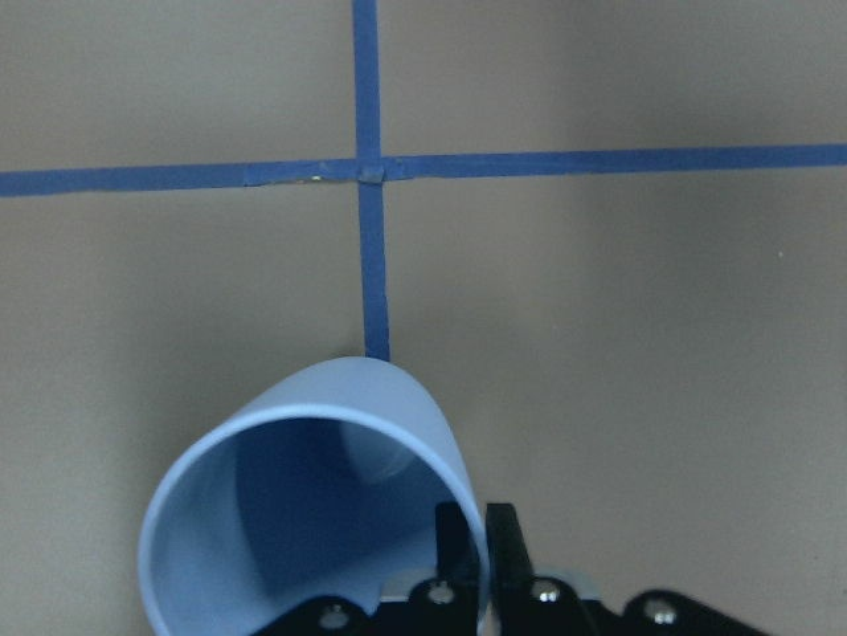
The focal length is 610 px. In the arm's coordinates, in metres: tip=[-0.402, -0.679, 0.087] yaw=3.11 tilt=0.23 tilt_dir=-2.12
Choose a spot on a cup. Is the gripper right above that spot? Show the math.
Cup: pixel (307, 497)
Spot straight below the gripper: (447, 499)
Error right in the picture ~ -0.049 m
Error up in the picture ~ 0.000 m
Picture right, in the arm's axes = (cos(yaw), sin(yaw)) = (cos(3.11), sin(3.11)) = (-1.000, 0.032)
Picture up, in the arm's axes = (-sin(yaw), cos(yaw)) = (-0.032, -1.000)
Move = error right * picture right + error up * picture up = -0.049 * (-1.000, 0.032) + 0.000 * (-0.032, -1.000) = (0.049, -0.002) m
New position = tip + move = (-0.402, -0.679) + (0.049, -0.002) = (-0.353, -0.681) m
Distance to move = sqrt(0.049**2 + (-0.002)**2) = 0.049 m
Lined up (within 0.02 m)? 0.049 >= 0.02, so no
